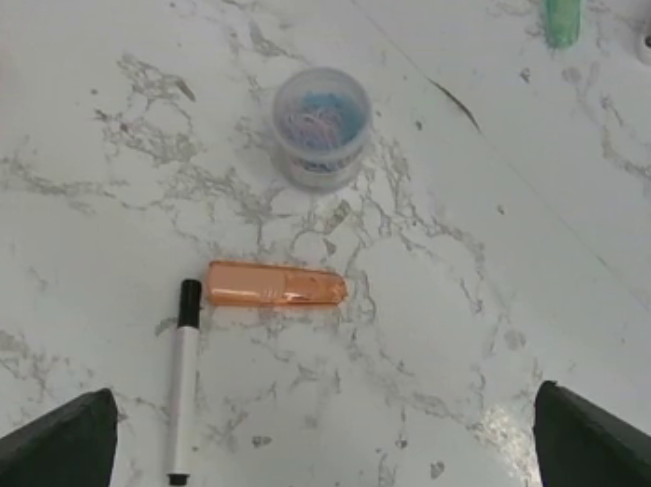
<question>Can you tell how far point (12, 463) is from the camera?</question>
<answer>About 10.0 centimetres.</answer>
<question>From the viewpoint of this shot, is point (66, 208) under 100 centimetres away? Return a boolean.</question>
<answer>True</answer>
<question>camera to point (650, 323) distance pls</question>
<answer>Maybe 45.0 centimetres.</answer>
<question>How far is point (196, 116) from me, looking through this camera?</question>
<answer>Maybe 49.6 centimetres.</answer>
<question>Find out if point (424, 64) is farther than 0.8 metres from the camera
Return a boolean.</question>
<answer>False</answer>
